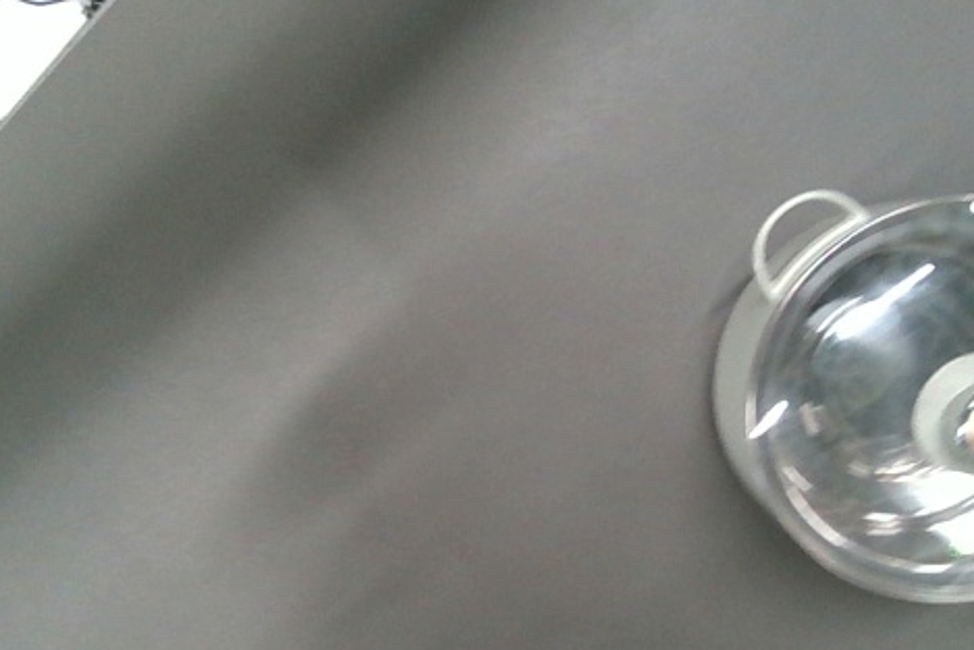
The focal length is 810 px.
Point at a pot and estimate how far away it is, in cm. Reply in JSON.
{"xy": [939, 381], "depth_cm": 42.6}
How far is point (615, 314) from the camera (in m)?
0.600
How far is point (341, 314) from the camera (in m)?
0.617
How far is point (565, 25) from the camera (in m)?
0.566
